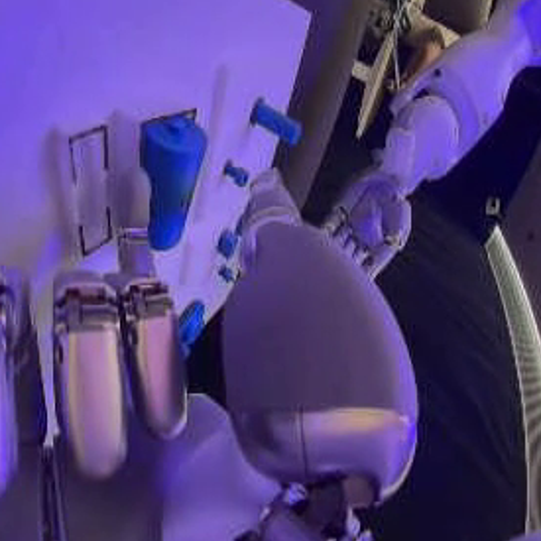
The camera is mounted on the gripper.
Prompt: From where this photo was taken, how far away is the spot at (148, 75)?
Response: Roughly 10.8 centimeters

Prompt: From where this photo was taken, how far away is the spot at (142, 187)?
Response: Roughly 14.2 centimeters

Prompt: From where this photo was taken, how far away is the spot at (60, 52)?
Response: Roughly 6.3 centimeters

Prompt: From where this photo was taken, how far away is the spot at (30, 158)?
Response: Roughly 7.1 centimeters

